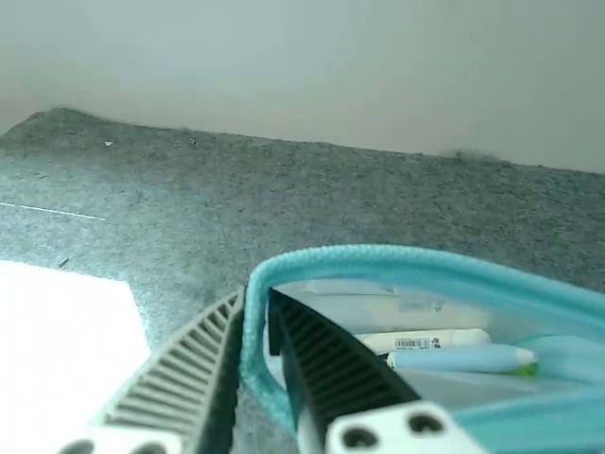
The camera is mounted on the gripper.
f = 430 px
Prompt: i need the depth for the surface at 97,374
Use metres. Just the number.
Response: 0.296

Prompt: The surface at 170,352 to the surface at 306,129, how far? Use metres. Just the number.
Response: 0.474

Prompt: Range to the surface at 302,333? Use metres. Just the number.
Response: 0.105

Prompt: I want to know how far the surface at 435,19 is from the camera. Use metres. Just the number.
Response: 0.447

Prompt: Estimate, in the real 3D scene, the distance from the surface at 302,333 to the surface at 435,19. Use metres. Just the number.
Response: 0.442

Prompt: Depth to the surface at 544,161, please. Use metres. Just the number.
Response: 0.504

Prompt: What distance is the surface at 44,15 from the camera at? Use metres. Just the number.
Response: 0.518

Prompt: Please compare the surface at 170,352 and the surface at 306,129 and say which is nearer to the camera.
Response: surface at 170,352

